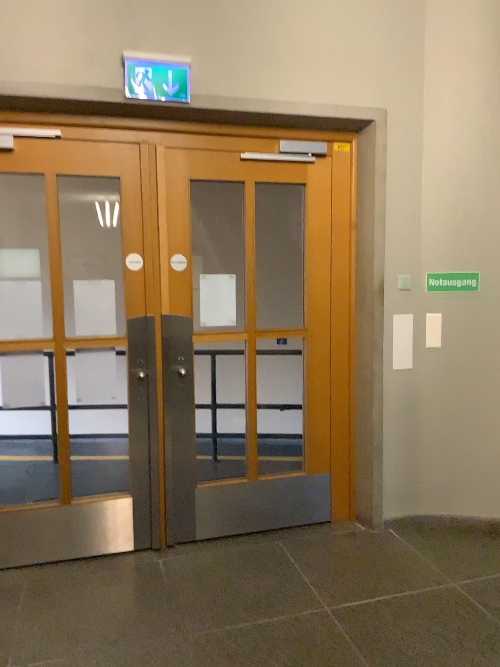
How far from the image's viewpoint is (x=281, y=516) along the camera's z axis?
3363 millimetres

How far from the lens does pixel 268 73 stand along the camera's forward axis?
294 centimetres

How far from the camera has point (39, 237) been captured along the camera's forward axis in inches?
113

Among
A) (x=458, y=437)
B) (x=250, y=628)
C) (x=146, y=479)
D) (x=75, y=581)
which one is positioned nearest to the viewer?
(x=250, y=628)

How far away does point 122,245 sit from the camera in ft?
9.75

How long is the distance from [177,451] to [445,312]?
5.80 feet

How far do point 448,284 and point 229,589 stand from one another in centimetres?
207

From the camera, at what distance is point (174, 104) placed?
2775 millimetres

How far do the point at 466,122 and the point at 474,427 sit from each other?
179 cm

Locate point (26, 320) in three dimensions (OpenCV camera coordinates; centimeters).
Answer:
(-117, -3, 291)

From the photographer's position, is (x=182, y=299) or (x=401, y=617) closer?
(x=401, y=617)

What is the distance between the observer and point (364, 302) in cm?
322

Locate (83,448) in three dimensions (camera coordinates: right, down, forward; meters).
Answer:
(-1.23, 0.91, 4.13)

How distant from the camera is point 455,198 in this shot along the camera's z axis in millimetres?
3223

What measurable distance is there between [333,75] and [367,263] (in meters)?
1.04

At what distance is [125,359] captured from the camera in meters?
3.03

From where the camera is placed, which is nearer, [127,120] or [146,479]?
[127,120]

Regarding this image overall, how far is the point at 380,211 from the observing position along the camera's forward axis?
10.4 feet

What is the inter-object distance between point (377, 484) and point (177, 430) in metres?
1.24

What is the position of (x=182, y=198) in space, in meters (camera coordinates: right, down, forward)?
(-0.36, -0.70, 3.04)

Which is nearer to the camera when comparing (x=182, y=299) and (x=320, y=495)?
(x=182, y=299)

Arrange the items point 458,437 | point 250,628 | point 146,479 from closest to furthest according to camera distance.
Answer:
point 250,628, point 146,479, point 458,437

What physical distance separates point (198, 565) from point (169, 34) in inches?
108
